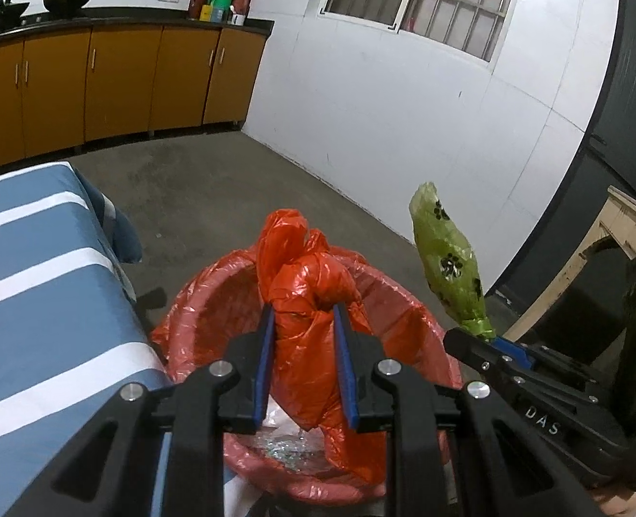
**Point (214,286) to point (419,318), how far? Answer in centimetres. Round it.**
approx 23cm

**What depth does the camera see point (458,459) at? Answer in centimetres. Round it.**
The depth is 5cm.

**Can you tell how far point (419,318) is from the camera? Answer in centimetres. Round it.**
Roughly 33cm from the viewpoint.

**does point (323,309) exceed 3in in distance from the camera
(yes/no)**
yes

